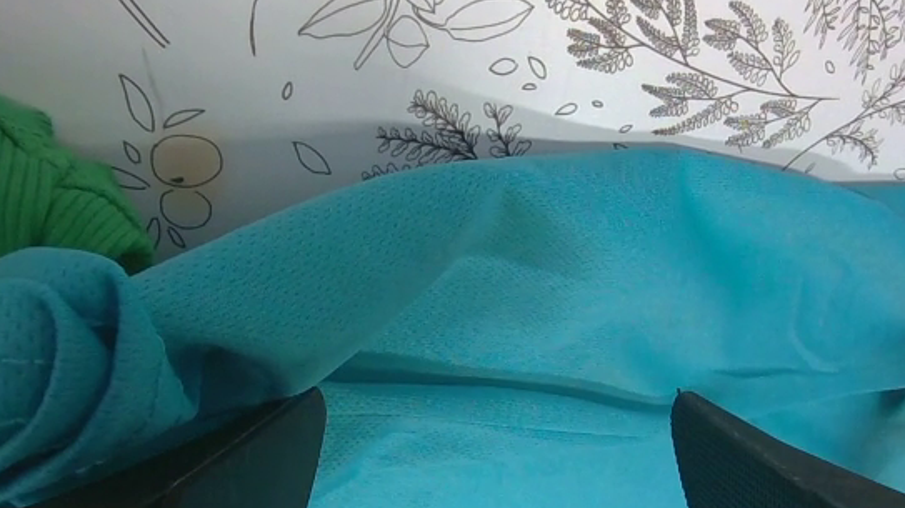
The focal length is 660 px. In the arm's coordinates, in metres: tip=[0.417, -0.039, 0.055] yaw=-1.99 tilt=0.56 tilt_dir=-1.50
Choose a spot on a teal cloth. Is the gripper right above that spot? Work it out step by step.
Teal cloth: pixel (502, 320)
Where the gripper would land: (439, 336)
Gap right in the image ≈ 0.019 m
Gap up in the image ≈ -0.001 m
Image right, in the arm's axes = (cos(yaw), sin(yaw)) = (cos(-1.99), sin(-1.99)) = (-0.407, -0.913)
Image up, in the arm's axes = (-sin(yaw), cos(yaw)) = (0.913, -0.407)
Move = gap right × image right + gap up × image up = 0.019 × (-0.407, -0.913) + (-0.001) × (0.913, -0.407) = (-0.009, -0.017) m
New position = tip + move = (0.417, -0.039) + (-0.009, -0.017) = (0.408, -0.056) m
Distance to move = √((-0.009)² + (-0.017)²) = 0.019 m
Lined up (within 0.02 m)? 0.019 < 0.02, so yes
